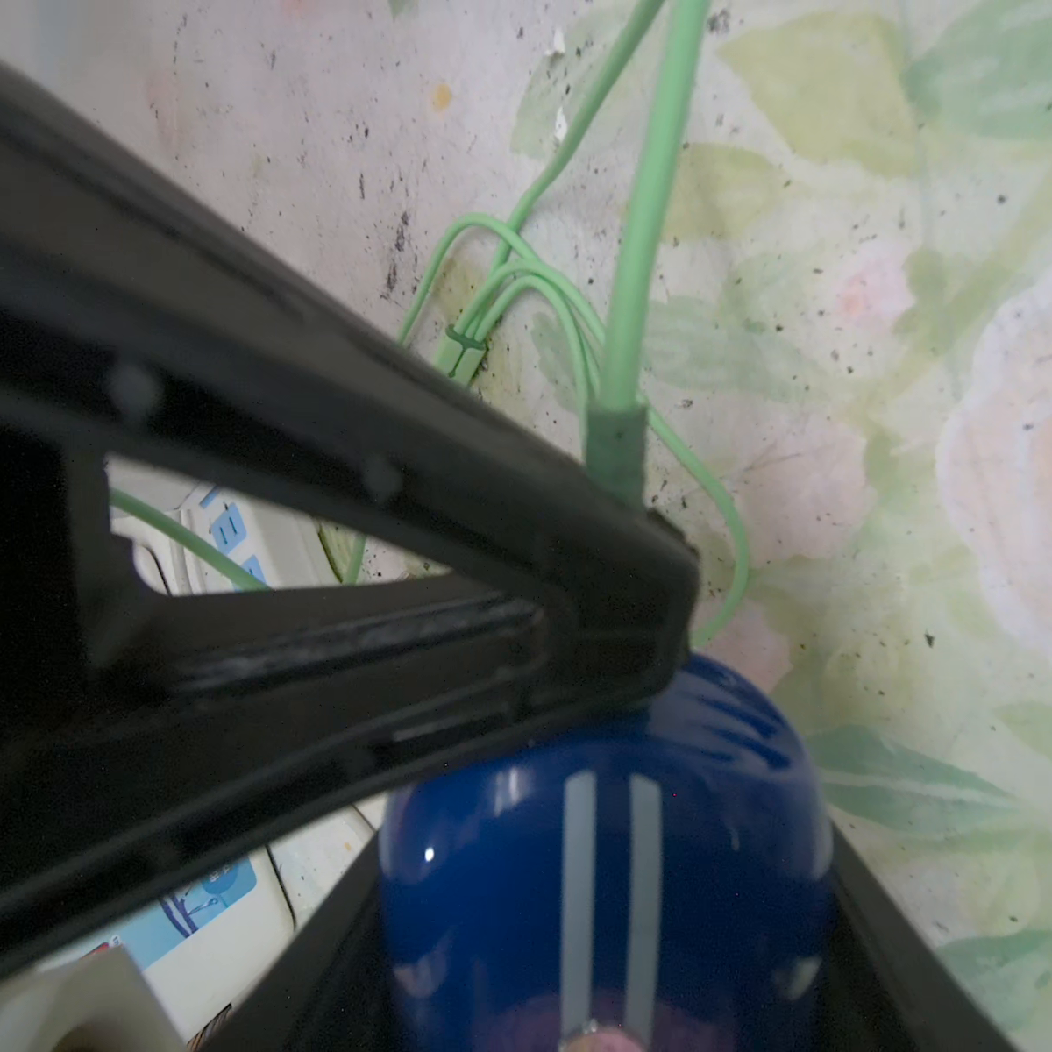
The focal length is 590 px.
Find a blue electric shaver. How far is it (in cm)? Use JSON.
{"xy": [506, 866], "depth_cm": 6.2}
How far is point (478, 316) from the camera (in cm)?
19.8
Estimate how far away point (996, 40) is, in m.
0.112
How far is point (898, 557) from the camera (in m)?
0.140
